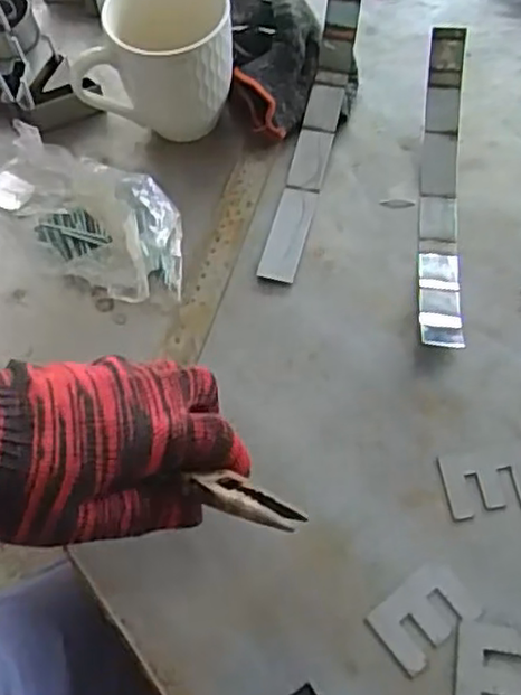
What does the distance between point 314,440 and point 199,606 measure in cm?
11.3

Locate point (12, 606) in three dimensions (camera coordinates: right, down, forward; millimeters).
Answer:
(-152, 157, 492)

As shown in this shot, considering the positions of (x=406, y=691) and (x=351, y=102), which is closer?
(x=406, y=691)

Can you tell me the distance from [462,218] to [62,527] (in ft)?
1.120

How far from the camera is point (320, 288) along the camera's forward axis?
51.8 centimetres

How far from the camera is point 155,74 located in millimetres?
500

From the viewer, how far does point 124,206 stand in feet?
1.553

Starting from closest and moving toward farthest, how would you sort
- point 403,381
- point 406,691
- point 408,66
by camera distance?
point 406,691 < point 403,381 < point 408,66

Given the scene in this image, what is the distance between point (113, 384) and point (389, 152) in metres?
0.303

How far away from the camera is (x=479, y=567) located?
43.6cm

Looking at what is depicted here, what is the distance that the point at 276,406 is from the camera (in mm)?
479

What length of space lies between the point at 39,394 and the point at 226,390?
0.509 ft

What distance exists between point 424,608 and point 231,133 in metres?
0.357

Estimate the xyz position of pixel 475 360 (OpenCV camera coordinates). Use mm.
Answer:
(138, 8, 491)

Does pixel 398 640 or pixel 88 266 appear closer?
pixel 398 640

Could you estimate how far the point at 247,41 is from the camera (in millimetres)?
578

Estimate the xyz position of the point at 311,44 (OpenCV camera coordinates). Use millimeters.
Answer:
(39, -232, 569)

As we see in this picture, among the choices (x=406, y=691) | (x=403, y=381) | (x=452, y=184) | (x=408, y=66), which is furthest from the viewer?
(x=408, y=66)

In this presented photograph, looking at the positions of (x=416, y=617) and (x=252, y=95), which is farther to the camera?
(x=252, y=95)

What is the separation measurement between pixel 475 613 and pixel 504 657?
0.081 feet

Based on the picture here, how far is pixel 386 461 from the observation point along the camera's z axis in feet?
1.537

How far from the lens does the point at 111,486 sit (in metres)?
0.356

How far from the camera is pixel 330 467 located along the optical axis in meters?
0.466
